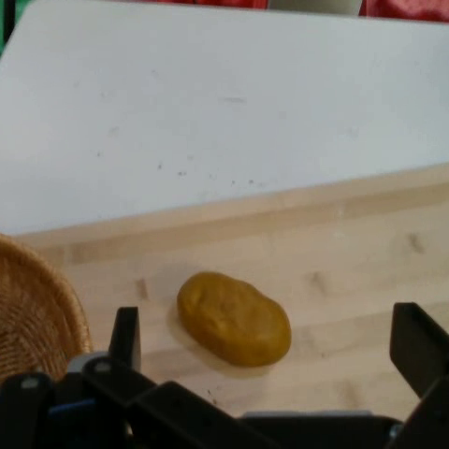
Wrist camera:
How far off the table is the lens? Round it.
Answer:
It's 17 inches up.
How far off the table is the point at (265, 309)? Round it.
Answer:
Its height is 2 inches.
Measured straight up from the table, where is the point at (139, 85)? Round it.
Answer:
Its height is 0 inches.
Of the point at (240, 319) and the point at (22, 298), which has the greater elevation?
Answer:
The point at (240, 319) is higher.
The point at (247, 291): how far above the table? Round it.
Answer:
It's 2 inches up.
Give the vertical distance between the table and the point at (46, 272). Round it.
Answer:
It's 3 inches up.
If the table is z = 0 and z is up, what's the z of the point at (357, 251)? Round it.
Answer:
It's 0 inches up.
